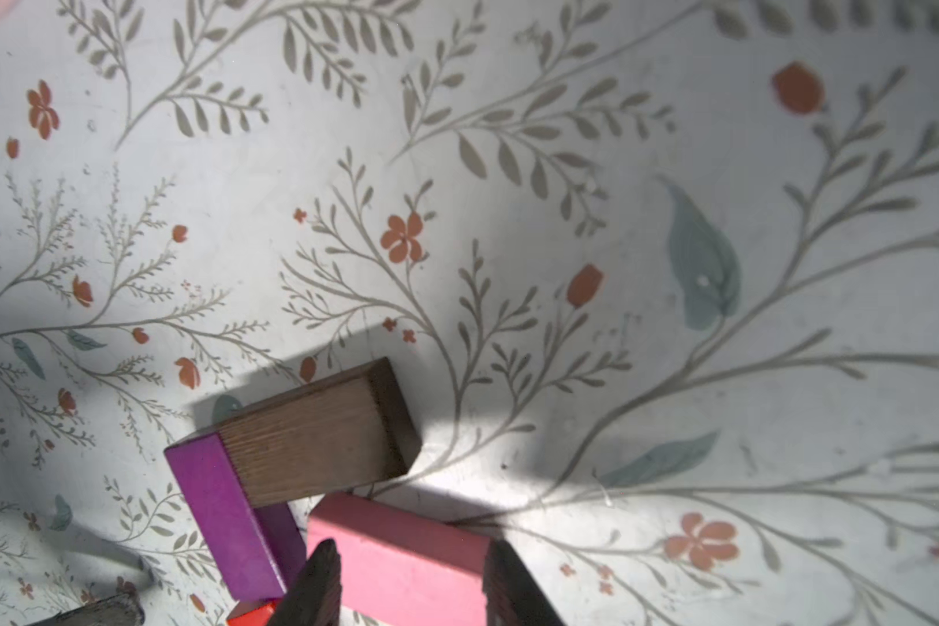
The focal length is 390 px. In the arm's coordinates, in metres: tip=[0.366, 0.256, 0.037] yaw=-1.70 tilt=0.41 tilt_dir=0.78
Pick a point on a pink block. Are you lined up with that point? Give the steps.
Pink block: at (413, 564)
Spot straight below the gripper: (448, 497)
Gap right in the image ≈ -0.006 m
Gap up in the image ≈ -0.011 m
Image right, in the arm's axes = (cos(yaw), sin(yaw)) = (cos(-1.70), sin(-1.70)) = (-0.129, -0.992)
Image up, in the arm's axes = (-sin(yaw), cos(yaw)) = (0.992, -0.129)
Move = gap right × image right + gap up × image up = -0.006 × (-0.129, -0.992) + (-0.011) × (0.992, -0.129) = (-0.010, 0.007) m
Goal = tip + move = (0.366, 0.256) + (-0.010, 0.007) = (0.356, 0.263) m
Distance to move = √((-0.010)² + 0.007²) = 0.012 m
Lined up (within 0.02 m)? 0.012 < 0.02, so yes
